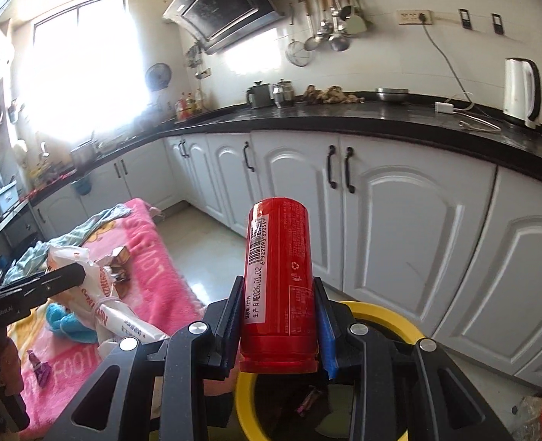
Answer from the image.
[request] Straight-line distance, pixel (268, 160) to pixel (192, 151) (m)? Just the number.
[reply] 0.746
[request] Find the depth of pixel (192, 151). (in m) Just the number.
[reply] 1.362
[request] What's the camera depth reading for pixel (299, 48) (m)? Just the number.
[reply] 1.022
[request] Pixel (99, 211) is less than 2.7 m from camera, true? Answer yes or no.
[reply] yes
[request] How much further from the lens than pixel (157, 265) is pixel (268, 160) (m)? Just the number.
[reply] 0.405
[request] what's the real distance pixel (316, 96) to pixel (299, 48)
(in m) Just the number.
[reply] 0.366
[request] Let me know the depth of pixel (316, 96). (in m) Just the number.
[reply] 0.980
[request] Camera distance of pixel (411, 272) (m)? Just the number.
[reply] 0.561
